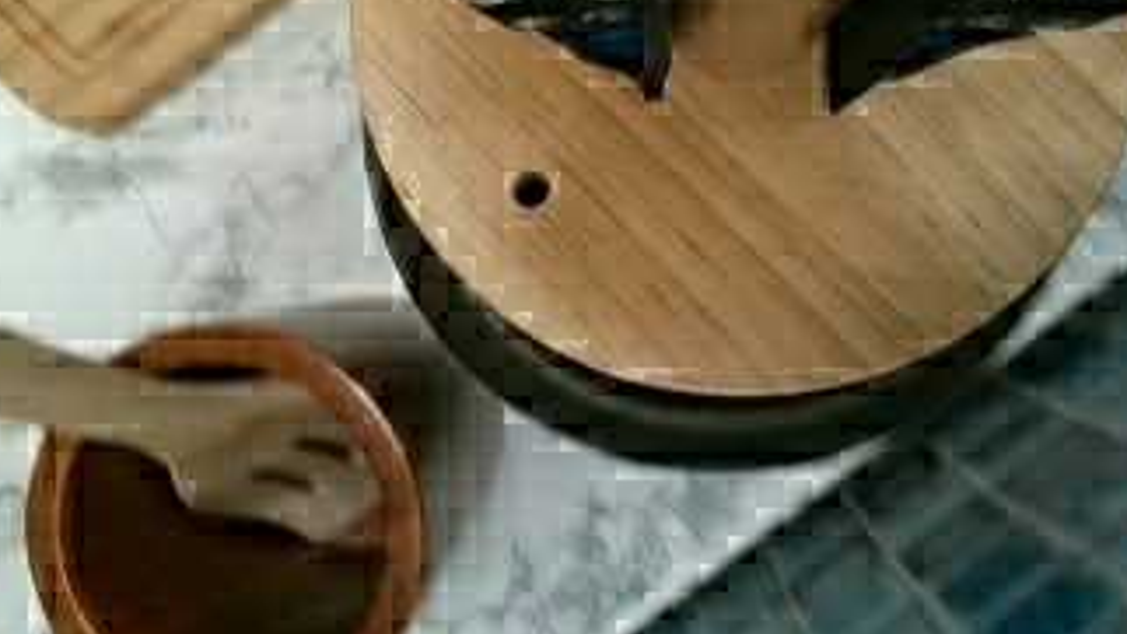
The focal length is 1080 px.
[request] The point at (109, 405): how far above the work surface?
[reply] 6.4 inches
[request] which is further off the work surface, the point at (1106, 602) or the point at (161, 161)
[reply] The point at (1106, 602)
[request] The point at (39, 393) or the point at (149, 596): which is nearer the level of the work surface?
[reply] The point at (149, 596)
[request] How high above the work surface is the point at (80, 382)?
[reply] 6.8 inches
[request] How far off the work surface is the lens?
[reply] 14.8 inches
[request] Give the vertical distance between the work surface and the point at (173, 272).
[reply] 0.0 inches
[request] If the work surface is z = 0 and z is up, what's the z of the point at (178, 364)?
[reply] 5.7 inches
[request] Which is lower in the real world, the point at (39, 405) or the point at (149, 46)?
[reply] The point at (149, 46)
